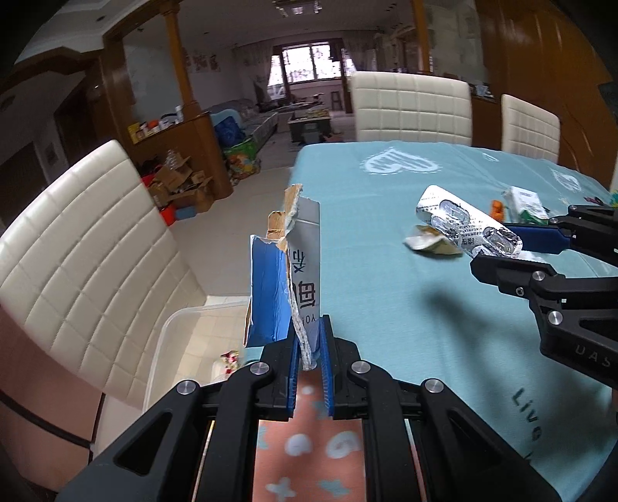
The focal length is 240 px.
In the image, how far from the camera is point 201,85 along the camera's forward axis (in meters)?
2.837

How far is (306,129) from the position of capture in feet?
9.219

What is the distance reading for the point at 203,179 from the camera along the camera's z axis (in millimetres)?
1954

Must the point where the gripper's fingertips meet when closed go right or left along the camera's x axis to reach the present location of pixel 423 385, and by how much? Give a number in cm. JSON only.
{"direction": "right", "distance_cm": 3.8}

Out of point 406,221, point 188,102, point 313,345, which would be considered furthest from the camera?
point 188,102

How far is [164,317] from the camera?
1.535 ft

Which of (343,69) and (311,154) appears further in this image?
(343,69)

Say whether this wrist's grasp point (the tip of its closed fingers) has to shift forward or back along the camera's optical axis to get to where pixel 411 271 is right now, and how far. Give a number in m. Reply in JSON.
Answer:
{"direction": "forward", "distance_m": 0.090}

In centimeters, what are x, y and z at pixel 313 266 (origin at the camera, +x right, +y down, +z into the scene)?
(0.2, 0.2, 11.3)

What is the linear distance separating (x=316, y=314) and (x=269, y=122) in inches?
166.71

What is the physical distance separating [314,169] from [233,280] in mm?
1050

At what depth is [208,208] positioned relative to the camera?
6.747ft

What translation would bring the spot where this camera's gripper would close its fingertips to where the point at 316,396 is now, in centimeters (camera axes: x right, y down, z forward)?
(0.5, 5.9, 1.8)

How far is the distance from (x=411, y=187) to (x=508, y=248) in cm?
25.8

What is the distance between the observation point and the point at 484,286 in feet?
0.619

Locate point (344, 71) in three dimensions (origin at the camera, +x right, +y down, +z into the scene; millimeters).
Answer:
(819, -4410, 4119)

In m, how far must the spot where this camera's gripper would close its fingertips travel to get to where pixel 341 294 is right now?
0.088

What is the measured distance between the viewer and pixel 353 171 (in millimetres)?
406

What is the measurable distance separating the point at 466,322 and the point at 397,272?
0.084 meters

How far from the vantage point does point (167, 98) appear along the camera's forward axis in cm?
161.4

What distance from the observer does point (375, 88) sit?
1.733 feet

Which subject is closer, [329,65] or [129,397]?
[129,397]

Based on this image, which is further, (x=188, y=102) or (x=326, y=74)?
(x=326, y=74)

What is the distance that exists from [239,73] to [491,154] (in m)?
5.932

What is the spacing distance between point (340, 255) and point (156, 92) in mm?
2631

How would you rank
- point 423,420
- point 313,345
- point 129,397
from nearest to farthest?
point 423,420, point 313,345, point 129,397

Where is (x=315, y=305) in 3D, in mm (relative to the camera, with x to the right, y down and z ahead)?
(3, 21, 112)
